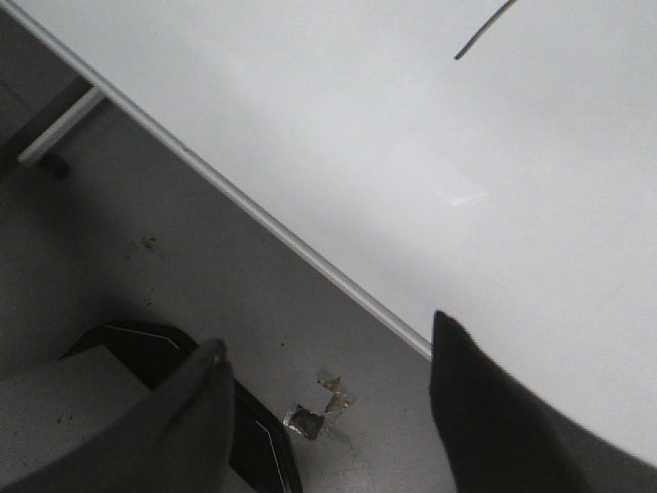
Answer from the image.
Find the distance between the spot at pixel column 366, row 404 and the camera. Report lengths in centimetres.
It's about 106.1cm away.
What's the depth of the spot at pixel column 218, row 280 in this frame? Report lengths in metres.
Around 1.142m.
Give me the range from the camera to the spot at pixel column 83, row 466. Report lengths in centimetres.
About 6.6cm.
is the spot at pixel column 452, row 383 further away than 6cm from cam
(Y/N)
Y.
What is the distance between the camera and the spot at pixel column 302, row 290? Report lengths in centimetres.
Around 113.2cm.
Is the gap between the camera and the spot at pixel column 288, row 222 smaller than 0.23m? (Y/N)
N.
